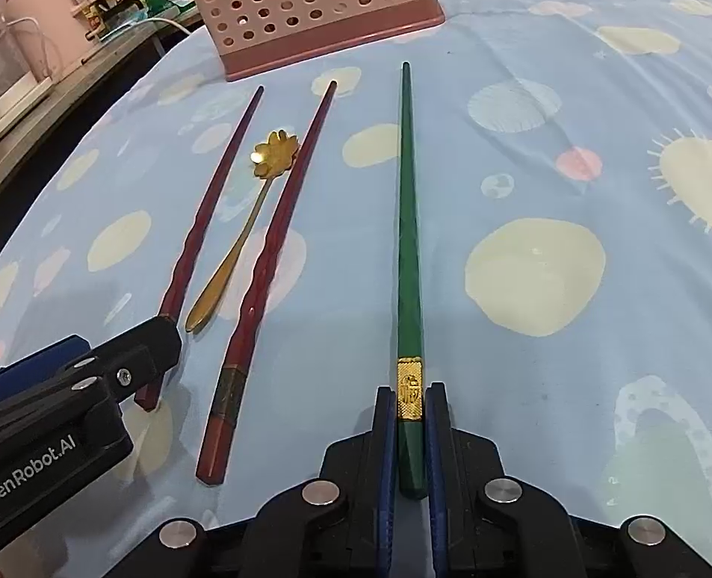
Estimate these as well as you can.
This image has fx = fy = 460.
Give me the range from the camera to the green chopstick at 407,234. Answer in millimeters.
166 mm
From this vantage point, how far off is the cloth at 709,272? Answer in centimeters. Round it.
12 cm
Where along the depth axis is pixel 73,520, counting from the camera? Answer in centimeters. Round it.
14 cm
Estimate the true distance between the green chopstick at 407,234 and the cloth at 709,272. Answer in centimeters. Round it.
11 cm
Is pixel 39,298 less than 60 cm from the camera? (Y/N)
Y
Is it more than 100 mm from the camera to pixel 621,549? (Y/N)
N
